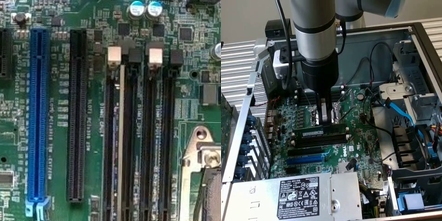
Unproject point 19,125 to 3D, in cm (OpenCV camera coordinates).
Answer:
(-5.0, 0.8, 19.7)

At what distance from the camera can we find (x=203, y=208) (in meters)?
0.202

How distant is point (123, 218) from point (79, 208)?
2.5 centimetres

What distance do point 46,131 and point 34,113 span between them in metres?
0.013

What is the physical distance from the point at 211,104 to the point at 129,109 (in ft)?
0.144

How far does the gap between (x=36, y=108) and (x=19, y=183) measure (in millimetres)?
43

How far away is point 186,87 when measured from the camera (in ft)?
0.664

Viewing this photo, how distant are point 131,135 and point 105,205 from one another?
0.040 m

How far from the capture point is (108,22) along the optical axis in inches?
7.86

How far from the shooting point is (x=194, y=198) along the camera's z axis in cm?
20.2

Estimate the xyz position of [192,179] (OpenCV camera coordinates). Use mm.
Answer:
(44, 38, 202)

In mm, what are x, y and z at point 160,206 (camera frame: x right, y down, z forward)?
(27, 52, 200)

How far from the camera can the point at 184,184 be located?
0.662ft

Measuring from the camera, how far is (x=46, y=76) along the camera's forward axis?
0.193m

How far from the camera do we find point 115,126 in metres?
0.199

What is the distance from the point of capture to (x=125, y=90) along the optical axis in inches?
7.76

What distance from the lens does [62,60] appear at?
19.8 centimetres

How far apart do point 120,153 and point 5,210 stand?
0.071m
